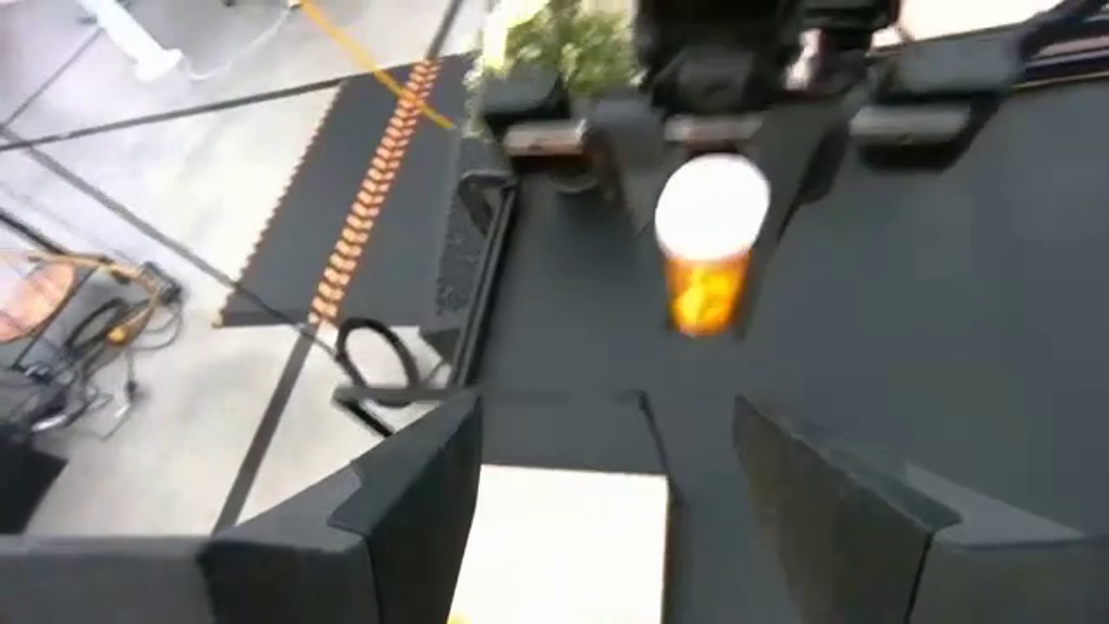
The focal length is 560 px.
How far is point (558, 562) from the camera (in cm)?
39.3
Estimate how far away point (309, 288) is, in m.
2.023
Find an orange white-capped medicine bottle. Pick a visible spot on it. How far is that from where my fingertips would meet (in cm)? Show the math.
Where the fingertips would meet: at (611, 416), depth ~ 11.0 cm
Orange white-capped medicine bottle: at (714, 200), depth ~ 14.2 cm
Forward = object depth - fingertip depth = 14.2 - 11.0 = 3.2 cm
Right of the fingertips ~ 2.9 cm
Down from the fingertips ~ -4.9 cm
Total distance = sqrt(forward**2 + right**2 + down**2) = sqrt(3.2**2 + 2.9**2 + (-4.9)**2) = 6.5 cm
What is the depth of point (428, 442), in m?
0.080
